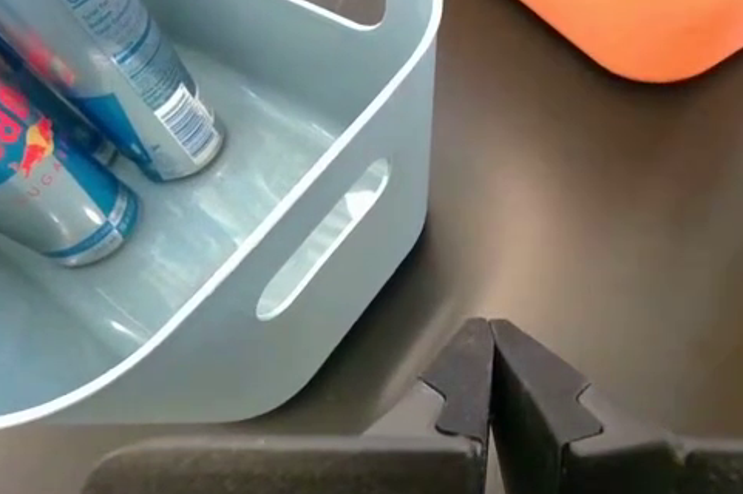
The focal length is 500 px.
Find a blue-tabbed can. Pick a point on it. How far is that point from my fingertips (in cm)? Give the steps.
Where the fingertips would meet: pixel (488, 345), depth ≈ 11.0 cm
Blue-tabbed can: pixel (78, 27), depth ≈ 20.7 cm
Ahead = object depth − fingertip depth = 20.7 − 11.0 = 9.7 cm
Right of the fingertips ≈ -16.2 cm
Down from the fingertips ≈ -11.6 cm
Straight-line distance = √(ahead² + right² + down²) = √(9.7² + (-16.2)² + (-11.6)²) = 22.2 cm
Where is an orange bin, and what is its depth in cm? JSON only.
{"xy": [658, 27], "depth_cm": 25.4}
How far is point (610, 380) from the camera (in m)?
0.217
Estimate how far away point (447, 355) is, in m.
0.084
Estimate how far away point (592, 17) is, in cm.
27.4
